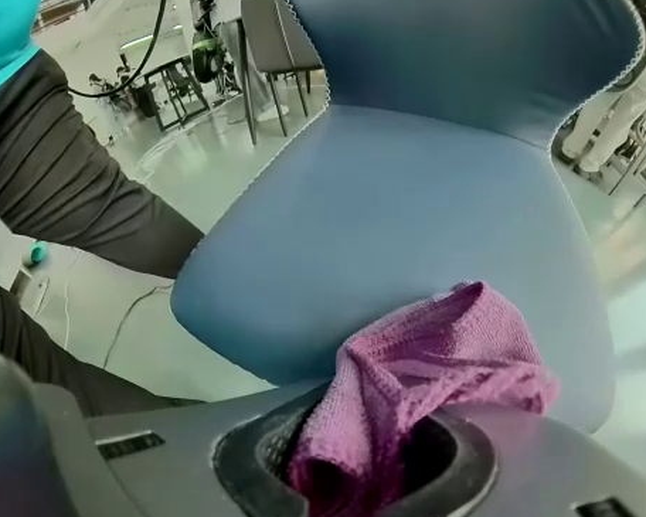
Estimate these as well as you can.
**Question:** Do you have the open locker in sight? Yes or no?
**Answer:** no

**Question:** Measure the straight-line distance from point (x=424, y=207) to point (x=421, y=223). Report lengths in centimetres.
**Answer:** 2.0 cm

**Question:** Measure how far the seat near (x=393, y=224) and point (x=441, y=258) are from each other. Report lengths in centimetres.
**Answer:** 4.8 cm

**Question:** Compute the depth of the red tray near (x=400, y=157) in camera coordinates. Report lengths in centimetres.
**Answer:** I'd need a view that shows the red tray, and this one doesn't.

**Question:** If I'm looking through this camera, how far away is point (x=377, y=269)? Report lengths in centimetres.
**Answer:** 14.7 cm

